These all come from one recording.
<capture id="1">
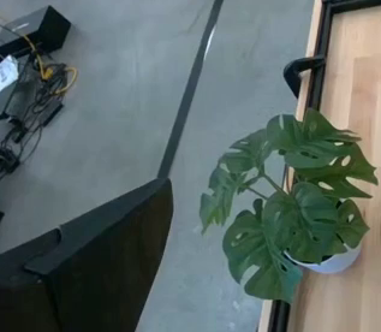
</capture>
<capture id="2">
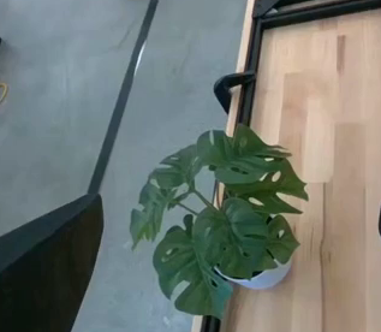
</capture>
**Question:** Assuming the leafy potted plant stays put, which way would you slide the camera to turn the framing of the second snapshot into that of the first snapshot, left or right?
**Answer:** left

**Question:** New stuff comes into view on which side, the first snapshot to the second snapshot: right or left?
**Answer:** right

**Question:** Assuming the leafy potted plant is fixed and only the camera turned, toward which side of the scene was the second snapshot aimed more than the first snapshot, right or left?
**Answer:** right

